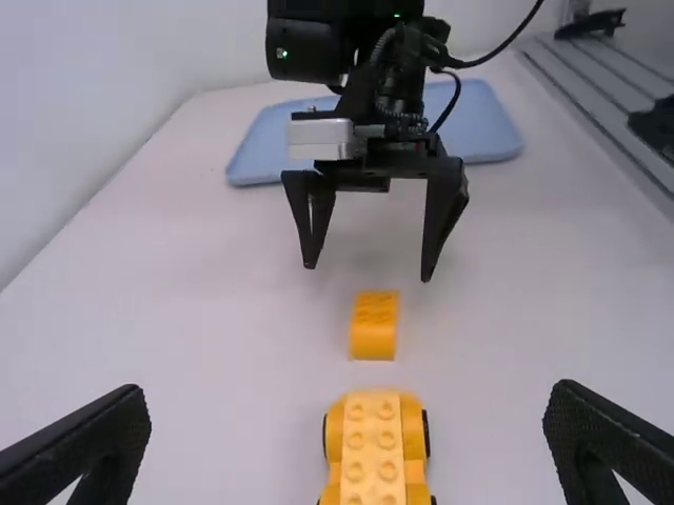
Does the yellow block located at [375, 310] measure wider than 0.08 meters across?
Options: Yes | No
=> No
